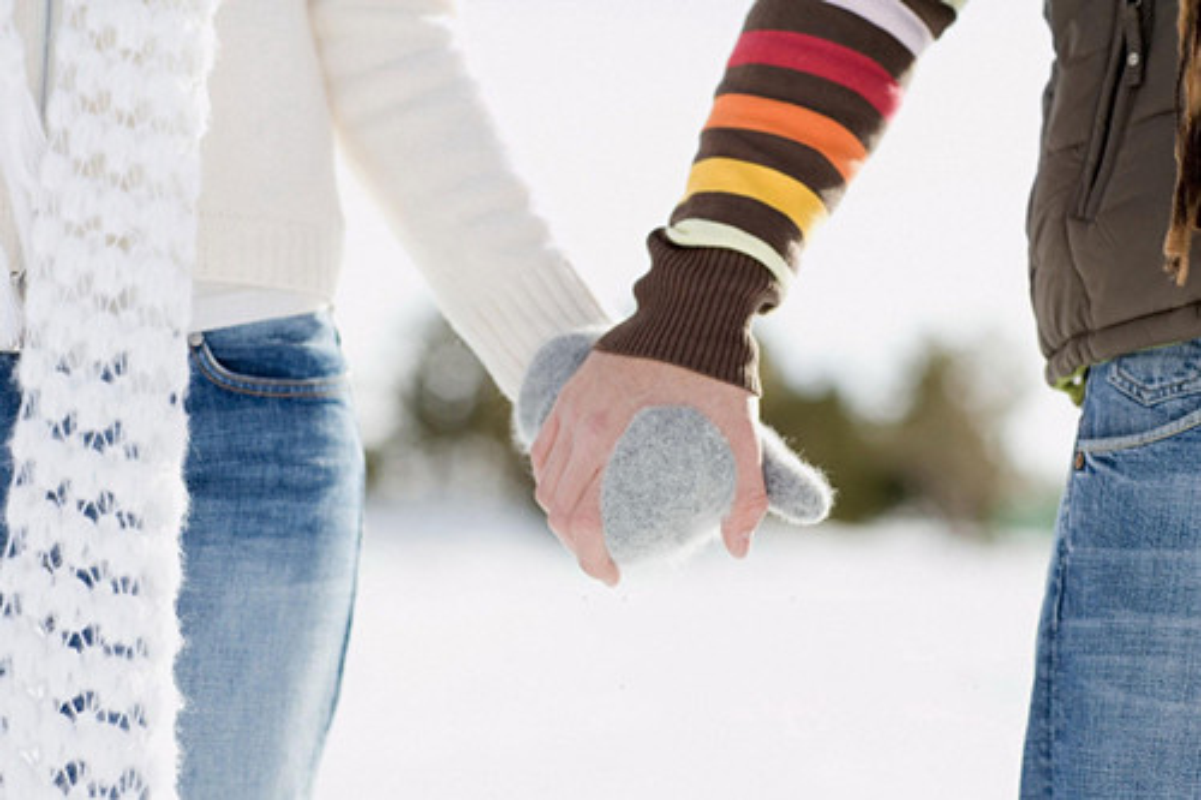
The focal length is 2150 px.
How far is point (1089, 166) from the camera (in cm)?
115.4
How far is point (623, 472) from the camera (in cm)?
123.0
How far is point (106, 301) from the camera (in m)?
1.16
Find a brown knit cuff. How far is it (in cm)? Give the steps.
Pixel: (697, 311)
Endpoints: (601, 337), (779, 301)
Size in pixels = √((779 - 601)² + (337 - 301)²) = 182 px
Real size ≈ 10.5 cm
Distance = focal length · real size / size in pixels = 2150 · 10.5 / 182 = 124.0 cm
